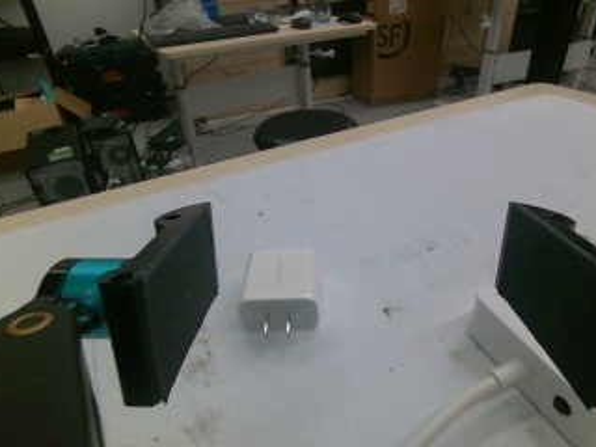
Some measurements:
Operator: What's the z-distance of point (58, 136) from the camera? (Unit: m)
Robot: approximately 1.51 m
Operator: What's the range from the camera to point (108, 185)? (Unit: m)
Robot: approximately 1.54 m
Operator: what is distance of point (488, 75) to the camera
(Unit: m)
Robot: approximately 2.10 m
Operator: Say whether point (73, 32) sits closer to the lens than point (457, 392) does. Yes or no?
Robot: no
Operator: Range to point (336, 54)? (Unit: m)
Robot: approximately 2.70 m
